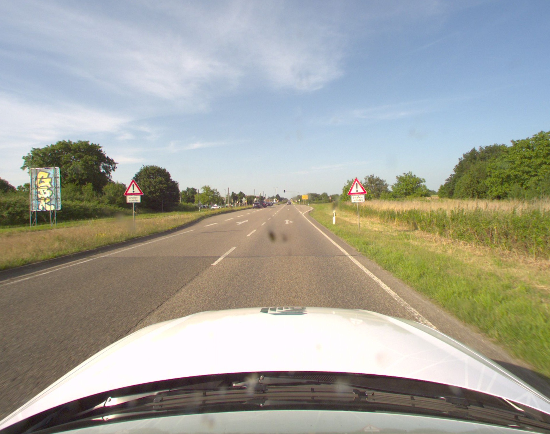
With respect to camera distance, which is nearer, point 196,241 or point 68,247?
point 68,247

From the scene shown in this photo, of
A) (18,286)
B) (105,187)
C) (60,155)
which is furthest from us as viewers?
(60,155)

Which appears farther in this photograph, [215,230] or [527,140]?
[527,140]

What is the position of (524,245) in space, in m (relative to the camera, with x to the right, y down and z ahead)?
(7.33, 0.80, 8.14)

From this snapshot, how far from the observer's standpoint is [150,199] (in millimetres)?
58497

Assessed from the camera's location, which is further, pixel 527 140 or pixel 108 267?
pixel 527 140

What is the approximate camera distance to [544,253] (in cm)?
743

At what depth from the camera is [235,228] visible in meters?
16.0

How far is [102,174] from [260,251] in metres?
69.2

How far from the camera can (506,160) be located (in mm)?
45785

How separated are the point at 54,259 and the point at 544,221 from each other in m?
13.4

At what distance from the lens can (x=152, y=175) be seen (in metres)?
60.2

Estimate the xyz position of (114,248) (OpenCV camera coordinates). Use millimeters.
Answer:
(-5438, 1043, 9626)

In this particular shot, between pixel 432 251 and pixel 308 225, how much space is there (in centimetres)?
1014

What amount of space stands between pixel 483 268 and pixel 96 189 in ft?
224

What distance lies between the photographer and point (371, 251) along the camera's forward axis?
25.0 ft

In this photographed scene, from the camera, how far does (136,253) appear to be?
849 centimetres

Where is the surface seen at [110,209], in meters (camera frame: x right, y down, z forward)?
(-25.78, -1.30, 44.29)

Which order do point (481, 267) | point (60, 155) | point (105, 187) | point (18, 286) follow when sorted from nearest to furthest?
point (18, 286) < point (481, 267) < point (105, 187) < point (60, 155)

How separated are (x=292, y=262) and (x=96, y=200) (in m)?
47.4

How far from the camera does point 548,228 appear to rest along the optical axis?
7657 mm

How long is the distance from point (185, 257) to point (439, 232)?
10636 mm

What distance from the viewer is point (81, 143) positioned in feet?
189
